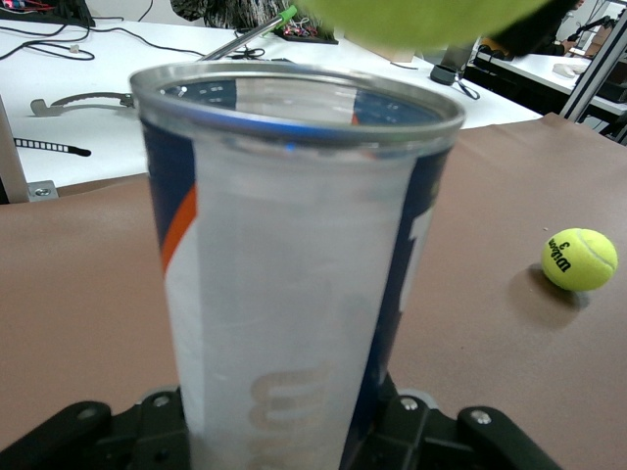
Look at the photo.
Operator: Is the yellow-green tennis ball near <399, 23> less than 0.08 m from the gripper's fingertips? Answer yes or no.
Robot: No.
